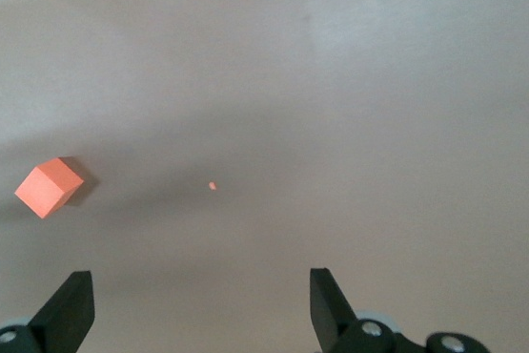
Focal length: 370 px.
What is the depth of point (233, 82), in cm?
54.6
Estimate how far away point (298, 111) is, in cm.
53.8
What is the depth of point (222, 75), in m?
0.547
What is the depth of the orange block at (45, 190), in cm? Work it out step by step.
Real size: about 8.1 cm
Edges: (30, 206), (67, 167)
Size in pixels = sqrt((67 - 30)^2 + (206 - 167)^2) = 54 px
Distance from the camera = focal length * real size / size in pixels = 370 * 8.1 / 54 = 55.5 cm
